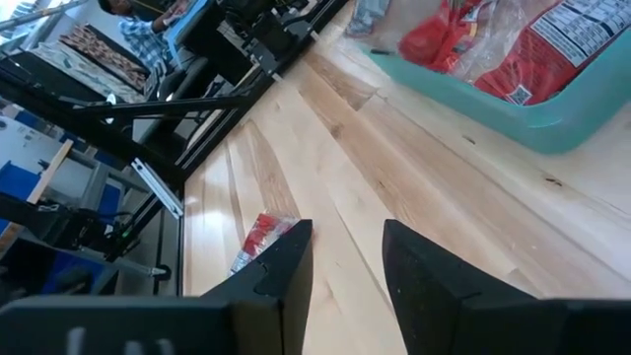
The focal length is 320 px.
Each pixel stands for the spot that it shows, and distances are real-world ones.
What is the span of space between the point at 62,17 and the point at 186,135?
445.9cm

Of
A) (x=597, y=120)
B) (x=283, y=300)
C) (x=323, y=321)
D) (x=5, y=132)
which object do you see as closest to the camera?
(x=283, y=300)

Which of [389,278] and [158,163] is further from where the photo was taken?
[158,163]

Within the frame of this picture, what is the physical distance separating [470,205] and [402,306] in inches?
7.29

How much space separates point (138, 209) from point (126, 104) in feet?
0.856

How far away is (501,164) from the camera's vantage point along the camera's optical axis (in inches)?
9.76

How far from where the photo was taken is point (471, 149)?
0.272m

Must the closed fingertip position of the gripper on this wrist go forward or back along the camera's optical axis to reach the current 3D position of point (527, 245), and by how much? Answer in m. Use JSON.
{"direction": "forward", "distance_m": 0.098}

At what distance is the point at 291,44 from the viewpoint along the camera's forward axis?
2.084ft

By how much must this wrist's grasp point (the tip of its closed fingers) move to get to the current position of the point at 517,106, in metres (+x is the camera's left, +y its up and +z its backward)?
(-0.109, 0.064, -0.085)

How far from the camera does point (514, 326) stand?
0.149 ft

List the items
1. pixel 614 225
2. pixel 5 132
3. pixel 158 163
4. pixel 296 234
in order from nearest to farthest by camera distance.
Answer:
pixel 296 234, pixel 614 225, pixel 158 163, pixel 5 132

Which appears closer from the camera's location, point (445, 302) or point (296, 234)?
point (445, 302)

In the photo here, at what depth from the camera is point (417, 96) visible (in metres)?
0.353

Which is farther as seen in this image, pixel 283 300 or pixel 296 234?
pixel 296 234

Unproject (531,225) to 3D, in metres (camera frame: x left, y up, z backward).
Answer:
(-0.140, -0.029, -0.212)

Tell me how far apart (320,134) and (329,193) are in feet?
0.367

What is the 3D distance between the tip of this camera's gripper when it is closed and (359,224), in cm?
20.8

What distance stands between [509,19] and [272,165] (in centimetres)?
35.5

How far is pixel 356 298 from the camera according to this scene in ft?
0.893

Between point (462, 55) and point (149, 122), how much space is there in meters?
0.967

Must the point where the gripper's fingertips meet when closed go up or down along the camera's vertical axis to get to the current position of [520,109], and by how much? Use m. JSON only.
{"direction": "up", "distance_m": 0.062}

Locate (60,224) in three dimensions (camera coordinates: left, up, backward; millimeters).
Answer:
(552, -91, -674)

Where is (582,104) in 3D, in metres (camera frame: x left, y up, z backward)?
(-0.153, 0.045, -0.187)

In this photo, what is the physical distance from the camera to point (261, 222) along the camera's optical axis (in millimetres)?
387

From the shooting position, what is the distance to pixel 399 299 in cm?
9.1

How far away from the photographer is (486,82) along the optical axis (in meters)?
0.212
